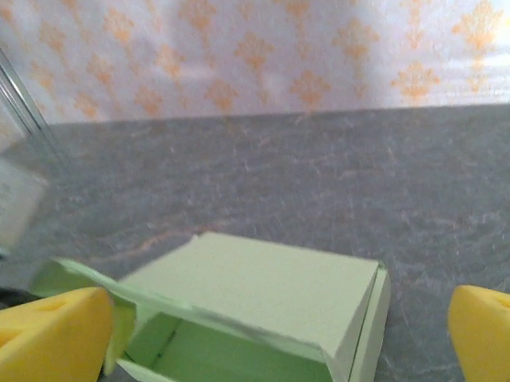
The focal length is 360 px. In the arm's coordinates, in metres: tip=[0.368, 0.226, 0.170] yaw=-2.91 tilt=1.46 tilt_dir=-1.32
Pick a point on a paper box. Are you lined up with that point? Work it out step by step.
Paper box: pixel (266, 291)
Spot straight below the gripper: below the image
Error right in the image ≈ -0.026 m
Error up in the image ≈ 0.078 m
Image right, in the arm's axes = (cos(yaw), sin(yaw)) = (cos(-2.91), sin(-2.91)) = (-0.973, -0.230)
Image up, in the arm's axes = (-sin(yaw), cos(yaw)) = (0.230, -0.973)
Move = error right × image right + error up × image up = -0.026 × (-0.973, -0.230) + 0.078 × (0.230, -0.973) = (0.043, -0.070) m
New position = tip + move = (0.368, 0.226) + (0.043, -0.070) = (0.411, 0.156) m
Distance to move = √(0.043² + (-0.070)²) = 0.082 m
Lined up (within 0.02 m)? 0.082 ≥ 0.02, so no
